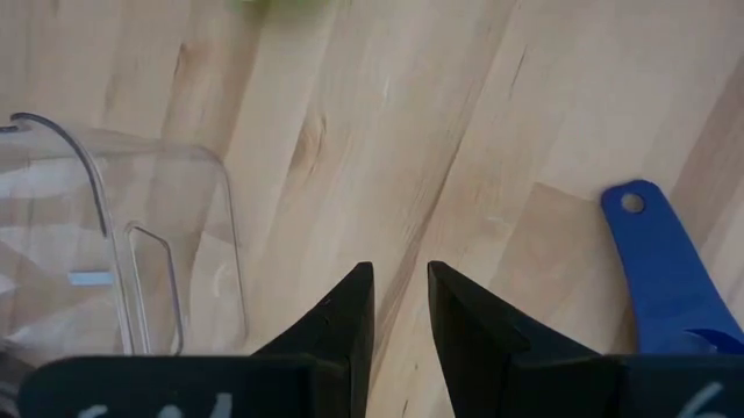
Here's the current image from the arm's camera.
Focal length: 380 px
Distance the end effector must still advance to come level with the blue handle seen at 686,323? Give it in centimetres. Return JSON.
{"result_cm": 6.2}
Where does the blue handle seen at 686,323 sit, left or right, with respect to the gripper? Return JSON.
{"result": "right"}
